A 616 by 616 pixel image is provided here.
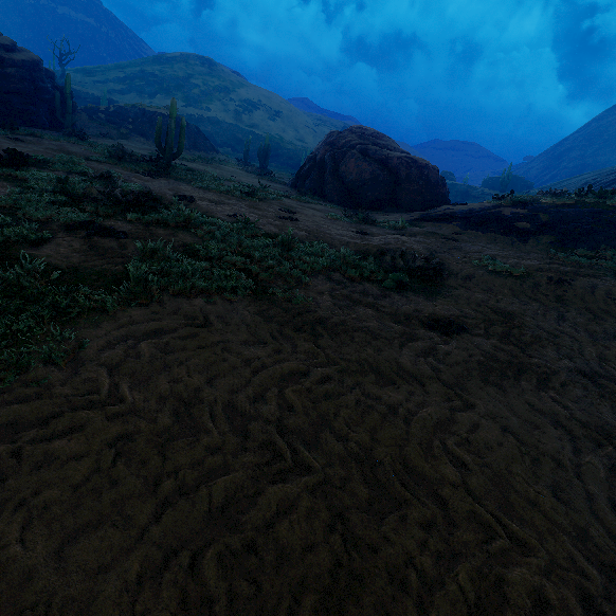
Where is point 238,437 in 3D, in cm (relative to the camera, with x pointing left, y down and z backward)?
(48, 90, -239)

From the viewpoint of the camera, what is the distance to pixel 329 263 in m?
6.64

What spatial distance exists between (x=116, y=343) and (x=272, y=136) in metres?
65.8

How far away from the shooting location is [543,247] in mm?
10984

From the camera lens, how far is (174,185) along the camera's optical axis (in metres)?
11.9

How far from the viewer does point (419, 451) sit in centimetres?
264

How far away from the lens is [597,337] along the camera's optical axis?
19.4ft

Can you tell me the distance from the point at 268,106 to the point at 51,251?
79.8 metres

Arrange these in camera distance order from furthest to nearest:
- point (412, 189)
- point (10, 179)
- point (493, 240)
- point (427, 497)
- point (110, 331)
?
point (412, 189)
point (493, 240)
point (10, 179)
point (110, 331)
point (427, 497)

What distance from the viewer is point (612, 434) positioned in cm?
344

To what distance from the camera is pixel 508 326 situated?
5651mm

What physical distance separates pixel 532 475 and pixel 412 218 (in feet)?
44.5

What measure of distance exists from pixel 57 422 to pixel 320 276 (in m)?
4.59

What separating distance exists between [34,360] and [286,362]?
6.51 ft

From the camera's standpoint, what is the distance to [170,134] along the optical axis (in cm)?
1435

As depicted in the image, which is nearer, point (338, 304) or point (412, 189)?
point (338, 304)

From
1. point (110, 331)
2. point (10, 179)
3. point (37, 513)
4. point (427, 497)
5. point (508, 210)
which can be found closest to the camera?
point (37, 513)

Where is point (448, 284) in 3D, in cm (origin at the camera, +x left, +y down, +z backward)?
(-304, -53, -732)

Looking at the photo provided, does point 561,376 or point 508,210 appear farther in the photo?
point 508,210

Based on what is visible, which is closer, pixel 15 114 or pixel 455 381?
pixel 455 381

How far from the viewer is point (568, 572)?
79.2 inches

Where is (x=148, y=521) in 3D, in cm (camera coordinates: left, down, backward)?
(81, 108, -176)

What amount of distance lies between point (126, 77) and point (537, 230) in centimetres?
7953
